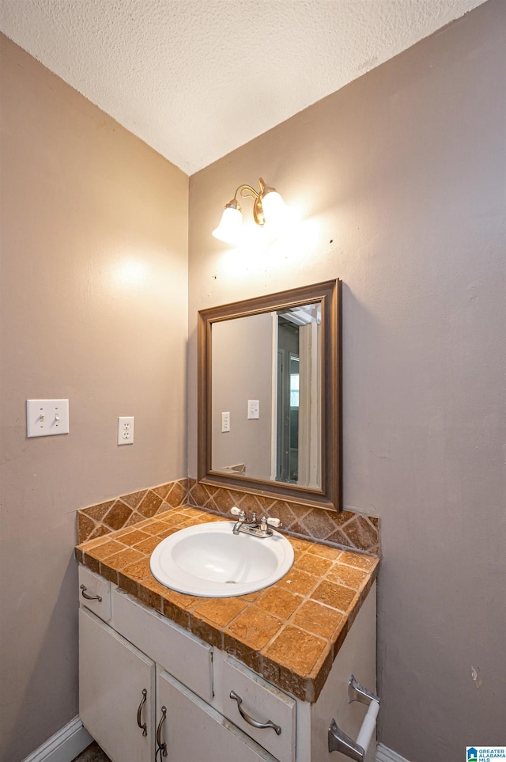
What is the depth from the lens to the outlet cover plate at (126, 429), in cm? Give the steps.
Opposite edges: (126, 416), (125, 445)
True span parallel to the image plane ≈ 11.8 cm
Apparent span = √((126 − 125)² + (445 − 416)²) = 29 px
Focal length ≈ 320 px
Depth = focal length × true span / apparent span = 320 × 11.8 / 29 = 130.2 cm
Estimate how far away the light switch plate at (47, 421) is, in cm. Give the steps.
Opposite edges: (26, 418), (69, 418)
True span parallel to the image plane ≈ 14.3 cm
Apparent span = 69 − 26 = 43 px
Depth = focal length × true span / apparent span = 320 × 14.3 / 43 = 106.4 cm
